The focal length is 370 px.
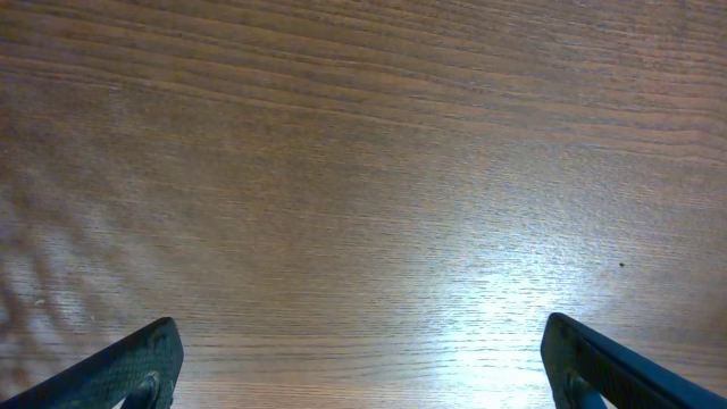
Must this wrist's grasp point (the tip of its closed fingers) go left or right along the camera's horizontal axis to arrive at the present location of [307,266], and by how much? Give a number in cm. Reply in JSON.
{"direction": "left", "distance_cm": 3.2}

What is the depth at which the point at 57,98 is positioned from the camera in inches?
6.69

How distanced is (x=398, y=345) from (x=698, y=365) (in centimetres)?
23.1

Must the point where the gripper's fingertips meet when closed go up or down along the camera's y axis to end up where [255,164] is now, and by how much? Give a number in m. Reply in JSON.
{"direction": "up", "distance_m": 0.055}

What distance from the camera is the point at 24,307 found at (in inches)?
8.11

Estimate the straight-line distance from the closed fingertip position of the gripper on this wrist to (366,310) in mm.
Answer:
136

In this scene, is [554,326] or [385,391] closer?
[554,326]

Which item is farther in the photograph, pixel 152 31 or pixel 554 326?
pixel 152 31

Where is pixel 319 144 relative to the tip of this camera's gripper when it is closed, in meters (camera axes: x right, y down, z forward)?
(-0.022, -0.065, 0.094)

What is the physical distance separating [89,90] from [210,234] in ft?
0.289

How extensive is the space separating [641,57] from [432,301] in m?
0.174

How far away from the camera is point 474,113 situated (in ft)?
0.625

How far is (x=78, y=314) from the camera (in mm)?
211

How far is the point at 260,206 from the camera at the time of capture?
198 millimetres

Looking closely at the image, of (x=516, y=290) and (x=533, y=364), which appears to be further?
(x=533, y=364)

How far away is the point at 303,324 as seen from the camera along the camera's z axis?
0.227 metres

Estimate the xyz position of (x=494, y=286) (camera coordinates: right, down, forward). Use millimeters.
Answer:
(82, 51, 231)

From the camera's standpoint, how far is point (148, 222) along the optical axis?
195 mm

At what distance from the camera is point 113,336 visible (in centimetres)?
21.8

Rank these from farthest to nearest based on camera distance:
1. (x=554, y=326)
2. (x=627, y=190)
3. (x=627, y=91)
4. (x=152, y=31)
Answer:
(x=627, y=190) > (x=627, y=91) > (x=152, y=31) > (x=554, y=326)

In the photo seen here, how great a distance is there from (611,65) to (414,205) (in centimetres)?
12.4

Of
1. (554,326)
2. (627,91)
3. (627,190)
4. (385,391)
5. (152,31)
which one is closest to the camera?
(554,326)

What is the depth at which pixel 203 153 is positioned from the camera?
18.5 centimetres

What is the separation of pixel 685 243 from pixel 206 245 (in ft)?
0.963

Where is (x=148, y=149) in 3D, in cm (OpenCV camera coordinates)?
(-10.7, -2.8, 18.2)

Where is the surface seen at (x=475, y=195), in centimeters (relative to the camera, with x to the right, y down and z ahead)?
(6.3, -0.5, 20.7)

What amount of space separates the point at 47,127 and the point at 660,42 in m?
0.306
